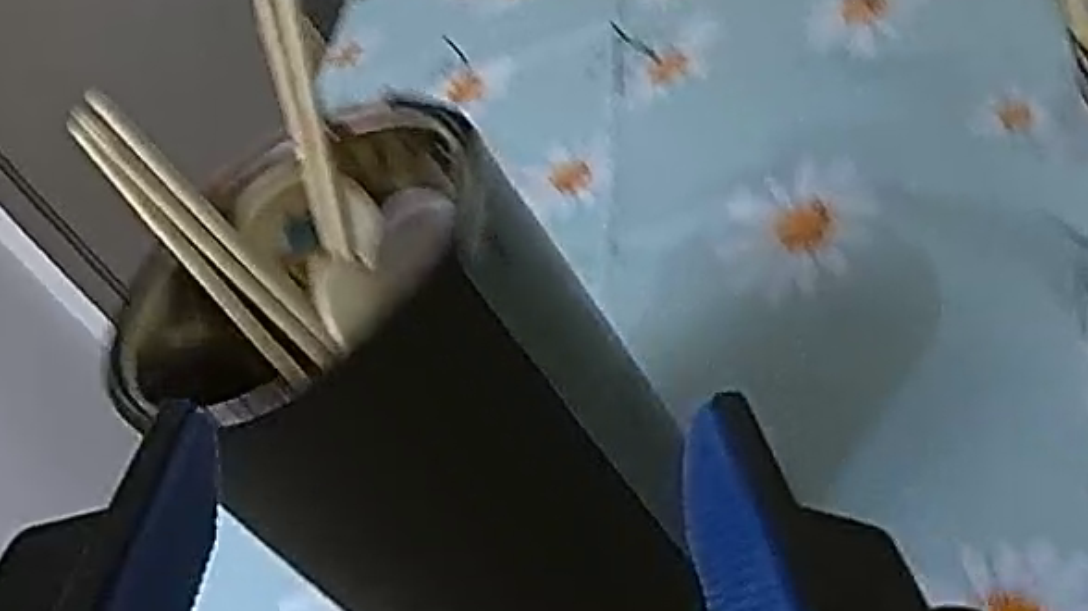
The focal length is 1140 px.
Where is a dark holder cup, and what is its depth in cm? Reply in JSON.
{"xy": [470, 484], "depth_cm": 24.2}
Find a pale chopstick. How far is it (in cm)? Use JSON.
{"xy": [202, 224], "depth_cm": 29.6}
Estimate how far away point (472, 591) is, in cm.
25.8
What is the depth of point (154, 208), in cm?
29.3
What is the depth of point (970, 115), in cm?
39.7
